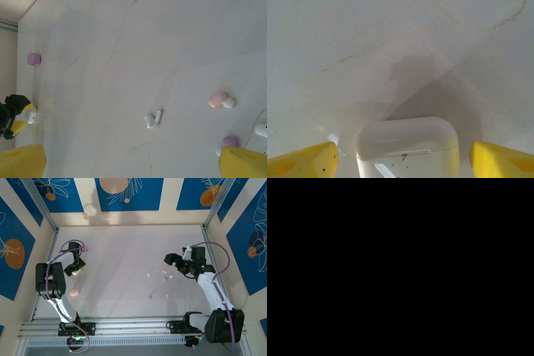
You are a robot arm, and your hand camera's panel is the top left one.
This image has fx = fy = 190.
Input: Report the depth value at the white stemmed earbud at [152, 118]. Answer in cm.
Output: 27.7 centimetres from the camera.
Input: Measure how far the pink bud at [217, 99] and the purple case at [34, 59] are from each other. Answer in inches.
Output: Best guess: 22.0 inches.
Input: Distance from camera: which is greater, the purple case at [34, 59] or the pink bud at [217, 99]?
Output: The purple case, I'd say.
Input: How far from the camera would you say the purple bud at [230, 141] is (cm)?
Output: Somewhere near 19.9 centimetres.
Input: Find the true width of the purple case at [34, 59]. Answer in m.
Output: Somewhere near 0.048 metres.
